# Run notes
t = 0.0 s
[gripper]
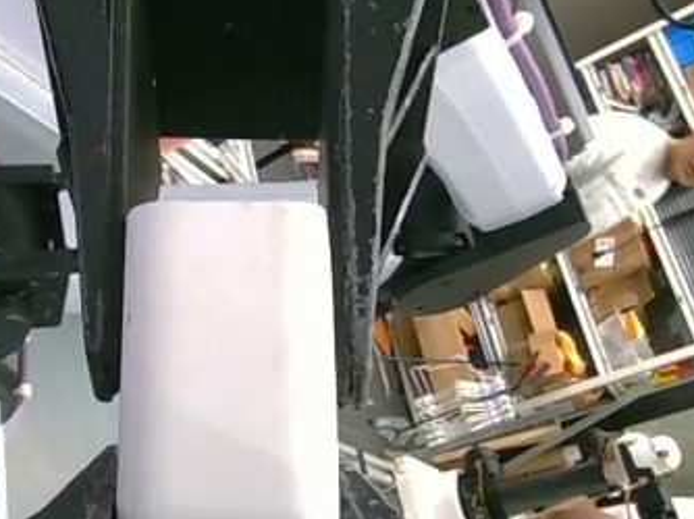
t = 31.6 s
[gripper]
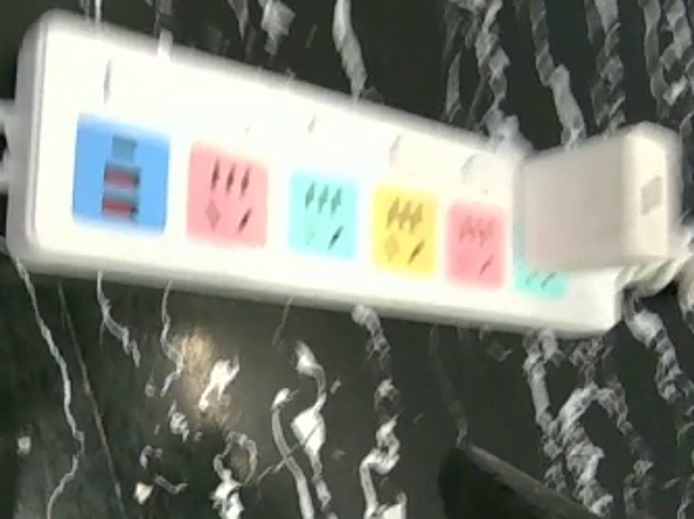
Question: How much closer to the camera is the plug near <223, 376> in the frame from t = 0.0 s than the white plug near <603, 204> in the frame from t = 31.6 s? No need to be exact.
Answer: 221mm

